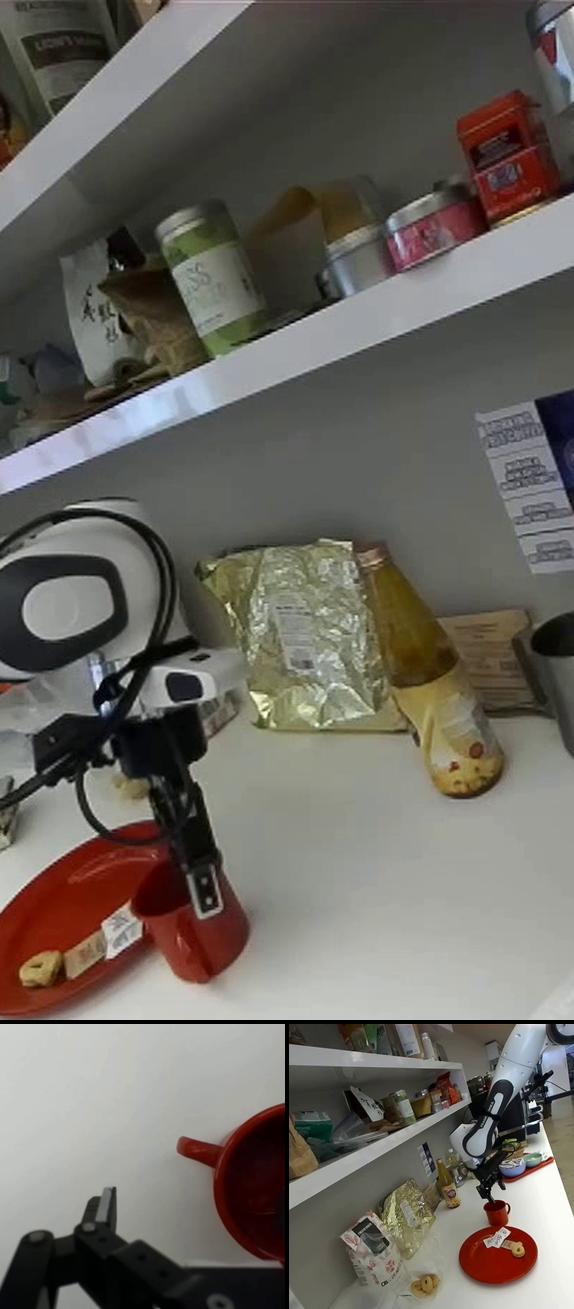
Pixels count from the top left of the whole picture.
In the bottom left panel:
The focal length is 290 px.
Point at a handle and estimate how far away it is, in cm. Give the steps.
Location: (199, 1150)
Edges: (194, 1160), (201, 1141)
Apparent size = √((201 - 194)² + (1160 - 1141)²) = 20 px
Real size ≈ 1.3 cm
Depth = focal length × real size / apparent size = 290 × 1.3 / 20 = 18.9 cm
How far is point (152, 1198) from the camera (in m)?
0.253
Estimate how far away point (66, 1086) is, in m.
0.255
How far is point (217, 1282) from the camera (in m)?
0.088
